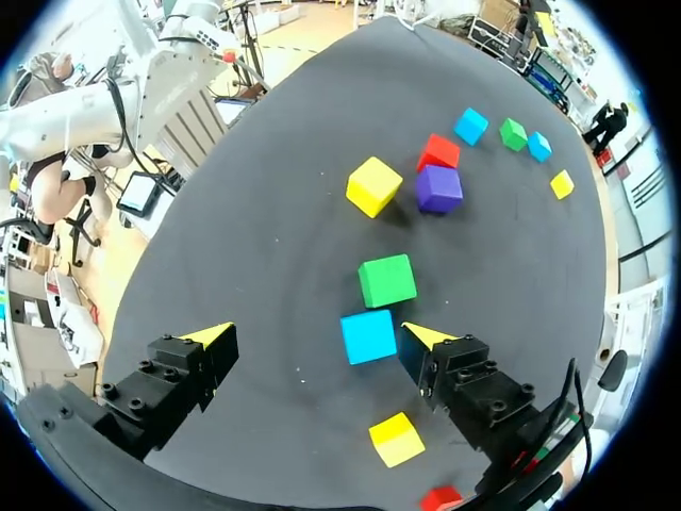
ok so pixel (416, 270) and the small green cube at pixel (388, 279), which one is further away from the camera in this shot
Pixel (416, 270)
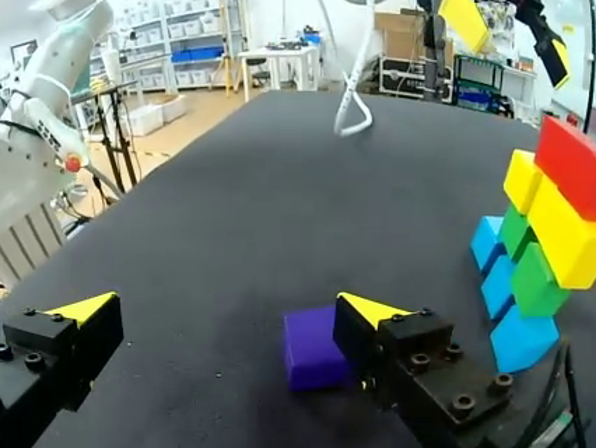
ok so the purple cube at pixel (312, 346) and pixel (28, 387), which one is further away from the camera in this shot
The purple cube at pixel (312, 346)
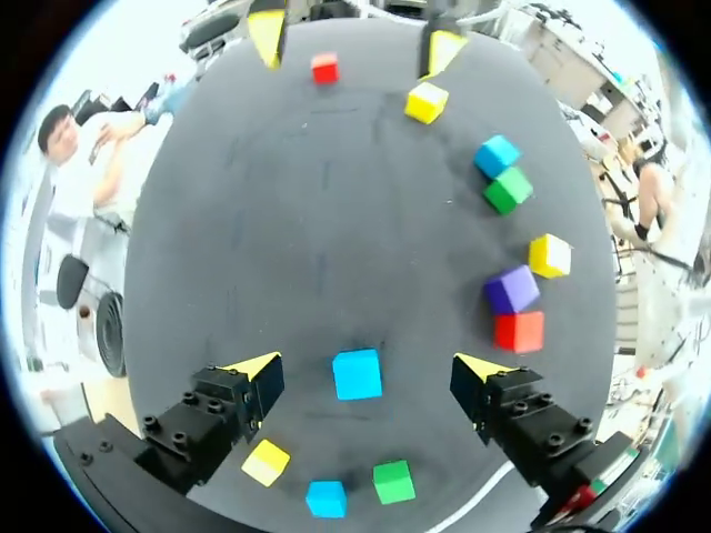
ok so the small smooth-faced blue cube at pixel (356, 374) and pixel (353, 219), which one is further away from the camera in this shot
Pixel (353, 219)
